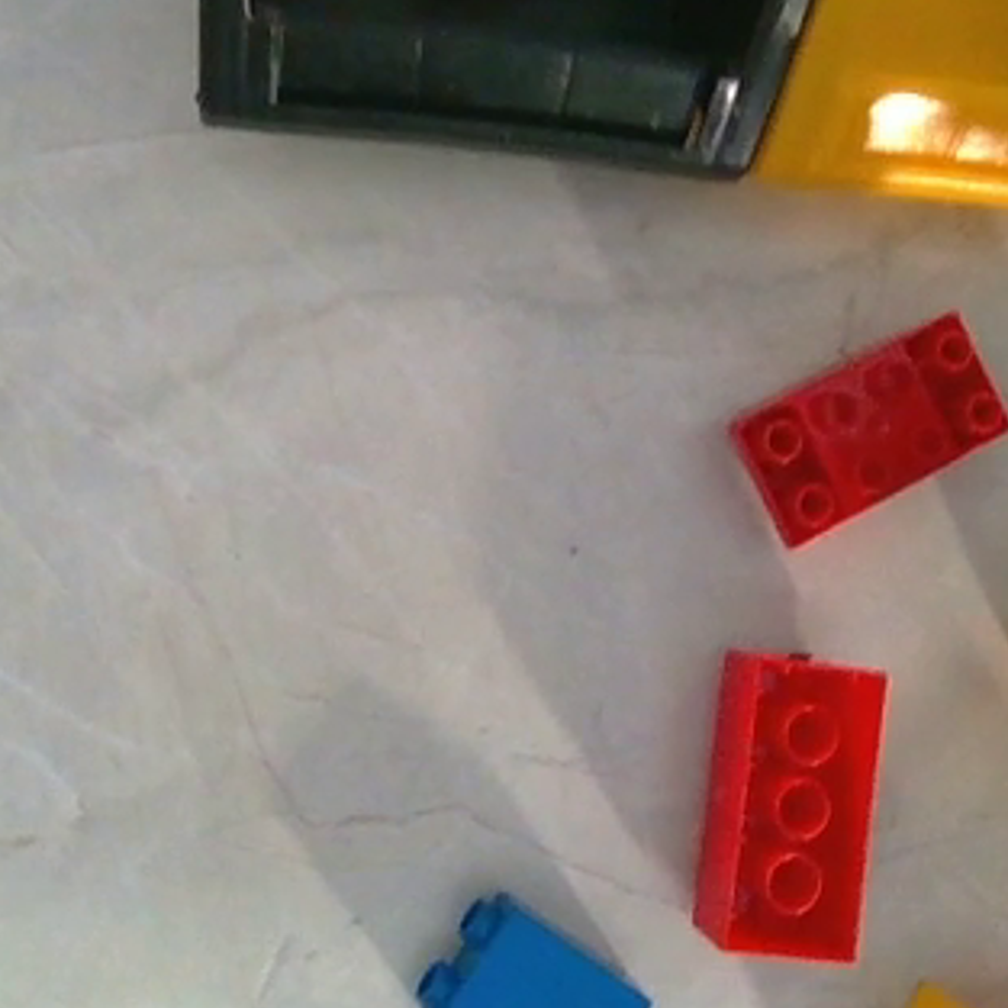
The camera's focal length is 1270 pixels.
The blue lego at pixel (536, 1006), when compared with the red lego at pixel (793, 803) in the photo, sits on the left.
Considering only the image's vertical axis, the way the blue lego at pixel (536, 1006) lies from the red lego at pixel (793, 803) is down.
